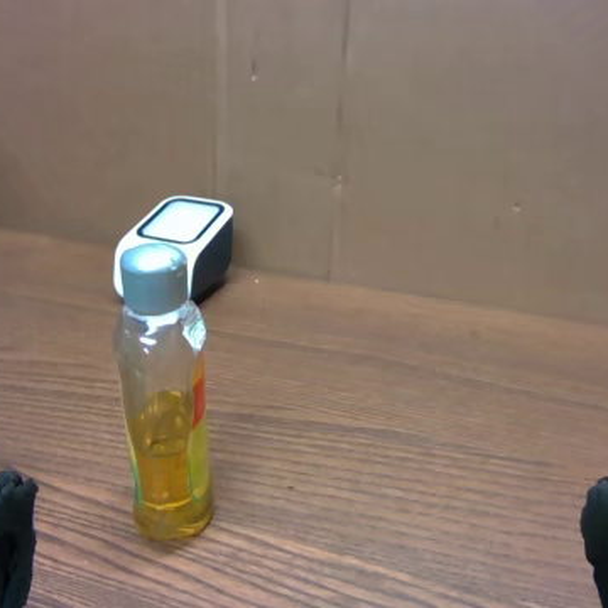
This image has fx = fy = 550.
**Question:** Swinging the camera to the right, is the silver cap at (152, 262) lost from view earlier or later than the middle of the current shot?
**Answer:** earlier

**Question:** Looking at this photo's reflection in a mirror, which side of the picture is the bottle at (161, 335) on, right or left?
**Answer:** right

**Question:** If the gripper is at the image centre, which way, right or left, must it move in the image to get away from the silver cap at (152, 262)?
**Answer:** right

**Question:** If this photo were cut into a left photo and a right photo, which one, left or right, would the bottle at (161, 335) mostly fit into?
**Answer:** left

